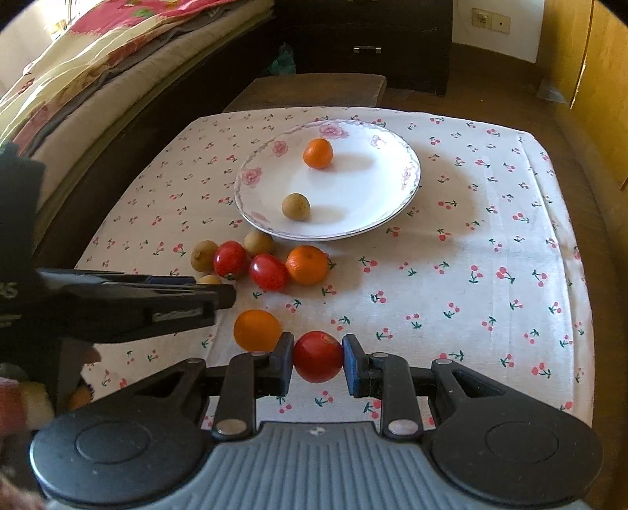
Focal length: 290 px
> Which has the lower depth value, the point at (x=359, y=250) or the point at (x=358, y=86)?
Should be the point at (x=359, y=250).
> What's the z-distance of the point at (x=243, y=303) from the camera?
That's 24.6 centimetres.
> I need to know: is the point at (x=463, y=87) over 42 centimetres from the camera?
yes
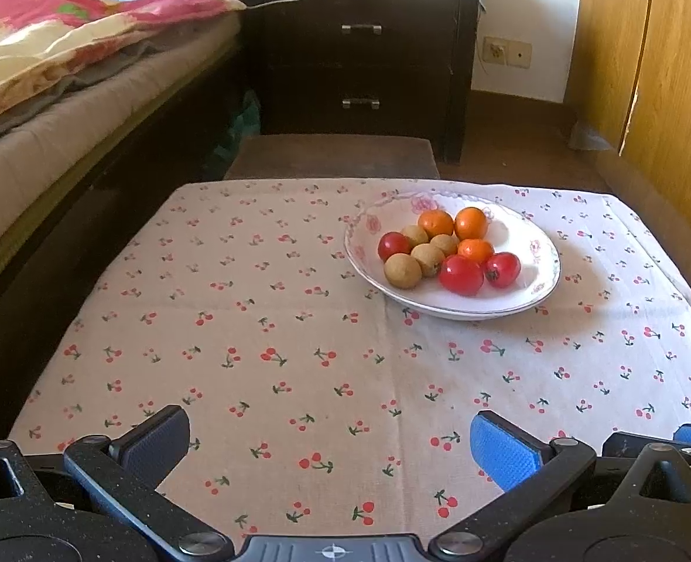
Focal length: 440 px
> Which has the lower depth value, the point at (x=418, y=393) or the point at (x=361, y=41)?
Should be the point at (x=418, y=393).
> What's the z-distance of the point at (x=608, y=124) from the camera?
That's 103.5 centimetres.
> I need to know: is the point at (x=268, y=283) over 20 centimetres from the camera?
yes
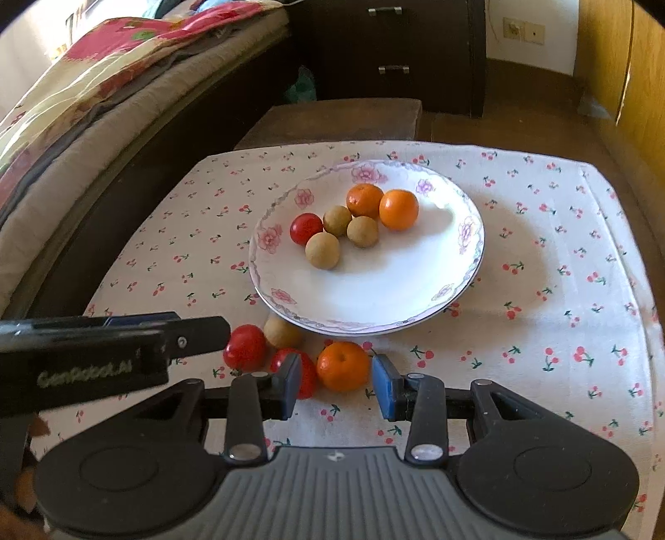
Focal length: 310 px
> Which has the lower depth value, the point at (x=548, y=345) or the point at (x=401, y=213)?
Should be the point at (x=548, y=345).
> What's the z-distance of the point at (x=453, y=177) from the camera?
That's 29.2 centimetres.
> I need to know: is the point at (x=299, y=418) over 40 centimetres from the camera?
no
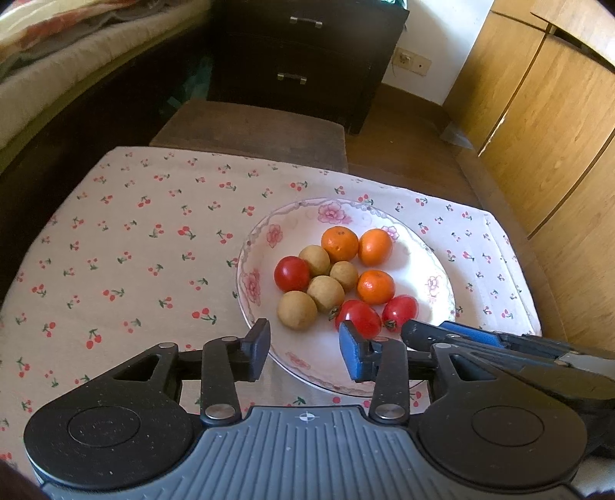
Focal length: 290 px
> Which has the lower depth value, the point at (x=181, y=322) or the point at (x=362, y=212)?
Should be the point at (x=181, y=322).
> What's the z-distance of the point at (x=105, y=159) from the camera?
That's 28.2 centimetres.
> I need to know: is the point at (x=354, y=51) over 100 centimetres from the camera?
no
